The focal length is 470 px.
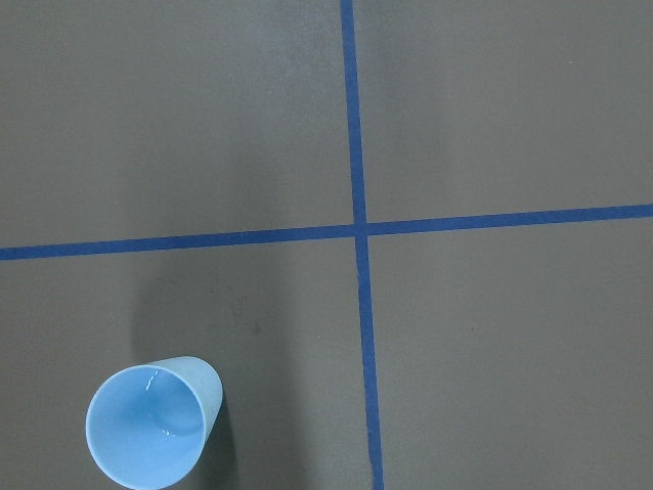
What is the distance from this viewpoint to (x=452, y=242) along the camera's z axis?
0.373 metres

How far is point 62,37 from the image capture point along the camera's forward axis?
0.385 meters

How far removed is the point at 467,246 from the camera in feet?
1.223

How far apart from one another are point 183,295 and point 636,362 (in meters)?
0.360

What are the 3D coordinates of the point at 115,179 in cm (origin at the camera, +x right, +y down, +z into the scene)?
(-17.1, -5.3, 38.1)

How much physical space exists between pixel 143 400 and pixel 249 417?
0.081 metres

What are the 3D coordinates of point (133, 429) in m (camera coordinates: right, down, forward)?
(-0.137, 0.131, 0.336)

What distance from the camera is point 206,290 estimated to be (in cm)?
37.7

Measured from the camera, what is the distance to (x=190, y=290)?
1.240 feet

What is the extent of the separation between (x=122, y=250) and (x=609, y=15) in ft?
1.417

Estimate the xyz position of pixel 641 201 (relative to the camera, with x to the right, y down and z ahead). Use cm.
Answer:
(24.8, -3.5, 37.0)

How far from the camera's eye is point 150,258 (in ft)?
1.244

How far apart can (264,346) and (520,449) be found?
0.708 feet

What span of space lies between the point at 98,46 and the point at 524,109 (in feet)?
1.140

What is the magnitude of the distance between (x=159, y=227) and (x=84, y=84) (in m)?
0.133

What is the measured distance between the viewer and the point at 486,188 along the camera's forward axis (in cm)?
37.3

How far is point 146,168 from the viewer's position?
38.1 cm

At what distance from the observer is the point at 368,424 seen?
372 mm
